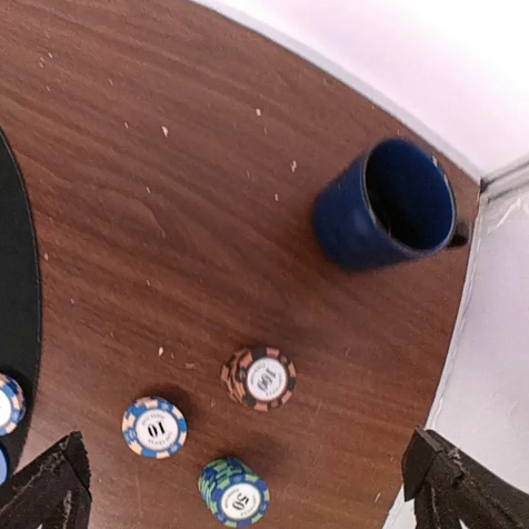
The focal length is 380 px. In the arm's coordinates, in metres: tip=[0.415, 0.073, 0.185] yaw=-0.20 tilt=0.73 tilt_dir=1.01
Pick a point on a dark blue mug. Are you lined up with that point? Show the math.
Dark blue mug: pixel (383, 207)
Spot straight below the gripper: (179, 398)
Gap right in the picture ~ 0.171 m
Gap up in the picture ~ 0.152 m
Picture right, in the arm's axes = (cos(yaw), sin(yaw)) = (cos(-0.20), sin(-0.20)) = (0.980, -0.199)
Picture up, in the arm's axes = (-sin(yaw), cos(yaw)) = (0.199, 0.980)
Move = gap right * picture right + gap up * picture up = 0.171 * (0.980, -0.199) + 0.152 * (0.199, 0.980) = (0.198, 0.115) m
New position = tip + move = (0.415, 0.073) + (0.198, 0.115) = (0.613, 0.188) m
Length of the move = sqrt(0.198**2 + 0.115**2) = 0.229 m
Lined up (within 0.02 m)? 0.229 >= 0.02, so no
